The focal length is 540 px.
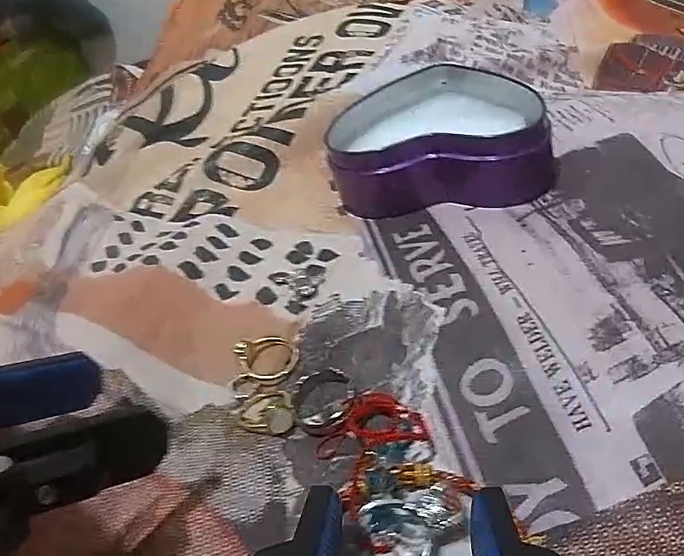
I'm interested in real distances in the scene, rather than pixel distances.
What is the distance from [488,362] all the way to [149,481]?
113 millimetres

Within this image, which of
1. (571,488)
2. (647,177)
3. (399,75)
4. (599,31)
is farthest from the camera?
(599,31)

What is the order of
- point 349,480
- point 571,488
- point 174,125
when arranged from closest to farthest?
point 571,488, point 349,480, point 174,125

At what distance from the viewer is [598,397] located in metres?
0.14

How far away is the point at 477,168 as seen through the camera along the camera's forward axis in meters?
0.22

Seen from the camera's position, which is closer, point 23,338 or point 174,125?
point 23,338

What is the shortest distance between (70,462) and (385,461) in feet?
0.27

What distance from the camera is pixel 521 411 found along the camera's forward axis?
0.14 meters

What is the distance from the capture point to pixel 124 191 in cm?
28.9

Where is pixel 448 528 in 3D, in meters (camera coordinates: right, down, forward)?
(0.026, 0.062, 0.122)

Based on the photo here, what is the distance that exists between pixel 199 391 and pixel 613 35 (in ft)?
1.69

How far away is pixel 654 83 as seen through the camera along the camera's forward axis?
1.031 ft

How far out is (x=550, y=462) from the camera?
5.03 inches

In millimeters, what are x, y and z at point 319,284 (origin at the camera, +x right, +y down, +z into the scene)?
(-9, 3, 212)

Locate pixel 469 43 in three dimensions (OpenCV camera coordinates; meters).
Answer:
(0.082, -0.163, 0.337)

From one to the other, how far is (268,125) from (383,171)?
0.10 meters

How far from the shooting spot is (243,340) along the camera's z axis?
0.20 m

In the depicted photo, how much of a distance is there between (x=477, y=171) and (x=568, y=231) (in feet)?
0.15

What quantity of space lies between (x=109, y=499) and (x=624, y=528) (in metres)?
0.15

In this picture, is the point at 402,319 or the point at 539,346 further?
the point at 402,319

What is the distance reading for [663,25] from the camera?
0.47 meters

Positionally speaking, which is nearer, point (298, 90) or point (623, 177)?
point (623, 177)

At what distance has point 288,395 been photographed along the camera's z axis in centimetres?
17.2
